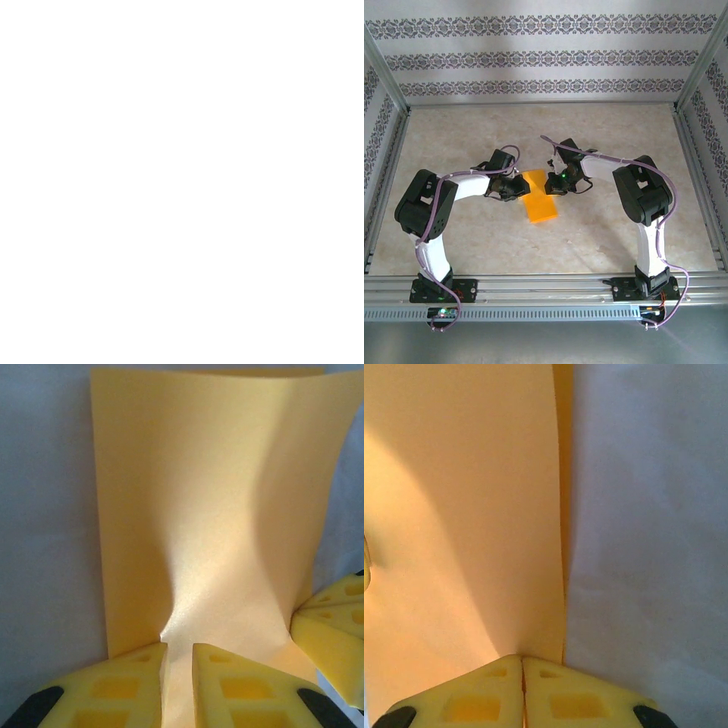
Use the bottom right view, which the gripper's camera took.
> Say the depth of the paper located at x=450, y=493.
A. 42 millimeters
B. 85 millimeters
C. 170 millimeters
B.
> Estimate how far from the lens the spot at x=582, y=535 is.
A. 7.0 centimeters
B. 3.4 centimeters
A.
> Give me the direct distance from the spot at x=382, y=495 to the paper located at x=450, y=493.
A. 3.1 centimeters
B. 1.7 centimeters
A.
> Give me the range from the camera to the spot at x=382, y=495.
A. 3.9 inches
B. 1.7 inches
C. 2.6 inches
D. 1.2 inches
A.
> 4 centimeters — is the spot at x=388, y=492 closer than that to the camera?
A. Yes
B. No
B.
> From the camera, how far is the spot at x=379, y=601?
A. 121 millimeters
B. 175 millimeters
A.
